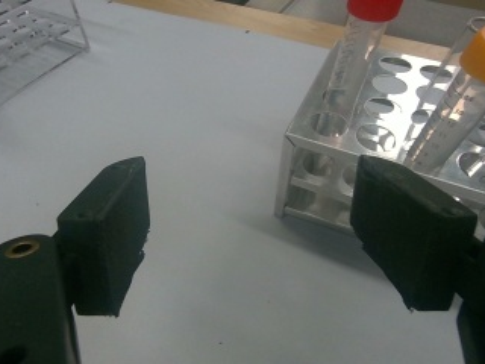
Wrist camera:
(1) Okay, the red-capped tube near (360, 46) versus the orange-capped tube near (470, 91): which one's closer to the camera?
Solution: orange-capped tube
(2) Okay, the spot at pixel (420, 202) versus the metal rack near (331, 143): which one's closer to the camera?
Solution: spot at pixel (420, 202)
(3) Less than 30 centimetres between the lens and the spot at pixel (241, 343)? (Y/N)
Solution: Y
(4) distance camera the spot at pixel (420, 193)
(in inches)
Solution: 3.1
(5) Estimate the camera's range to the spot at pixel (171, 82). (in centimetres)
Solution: 31.3
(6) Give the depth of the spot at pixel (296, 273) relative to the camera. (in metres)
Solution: 0.195
